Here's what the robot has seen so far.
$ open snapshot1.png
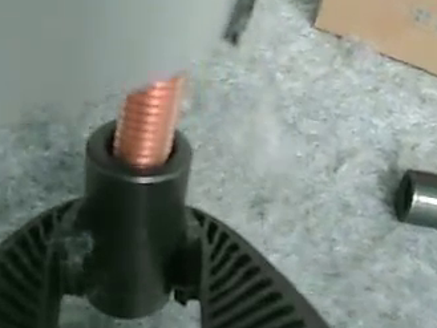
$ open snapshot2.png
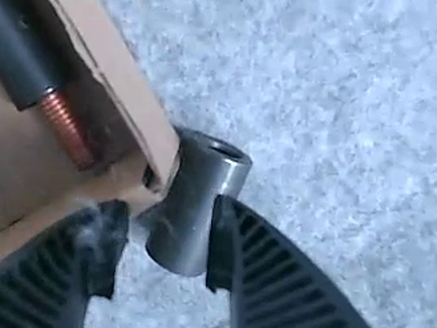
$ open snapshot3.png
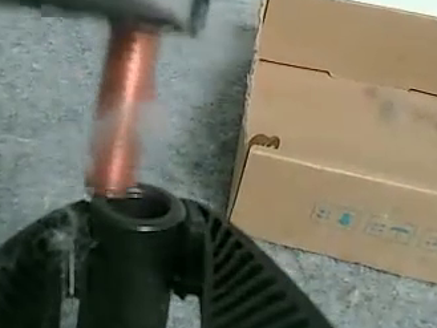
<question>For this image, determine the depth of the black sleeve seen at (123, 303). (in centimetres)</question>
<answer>11.7</answer>
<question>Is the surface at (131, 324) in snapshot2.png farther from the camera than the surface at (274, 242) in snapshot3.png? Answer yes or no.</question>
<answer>no</answer>
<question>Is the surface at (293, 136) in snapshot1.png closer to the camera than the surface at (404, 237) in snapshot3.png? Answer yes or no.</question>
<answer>yes</answer>
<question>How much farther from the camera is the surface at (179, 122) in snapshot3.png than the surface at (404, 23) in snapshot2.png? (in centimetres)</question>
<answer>19.1</answer>
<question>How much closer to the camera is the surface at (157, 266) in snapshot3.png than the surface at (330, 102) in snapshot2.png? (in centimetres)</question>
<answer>2.5</answer>
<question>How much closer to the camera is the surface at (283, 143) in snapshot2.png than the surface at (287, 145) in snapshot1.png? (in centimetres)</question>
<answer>7.6</answer>
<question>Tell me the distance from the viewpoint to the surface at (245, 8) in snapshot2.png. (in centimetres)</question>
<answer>13.3</answer>
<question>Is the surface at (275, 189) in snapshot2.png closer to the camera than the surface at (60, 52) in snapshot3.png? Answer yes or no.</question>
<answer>yes</answer>
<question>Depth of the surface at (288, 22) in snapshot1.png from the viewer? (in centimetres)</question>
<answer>25.2</answer>
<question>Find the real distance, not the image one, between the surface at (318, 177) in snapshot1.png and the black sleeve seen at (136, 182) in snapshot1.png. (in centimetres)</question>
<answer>12.8</answer>
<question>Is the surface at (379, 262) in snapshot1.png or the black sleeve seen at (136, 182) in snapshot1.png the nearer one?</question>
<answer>black sleeve seen at (136, 182) in snapshot1.png</answer>
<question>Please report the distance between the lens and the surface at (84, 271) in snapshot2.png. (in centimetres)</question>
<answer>11.0</answer>
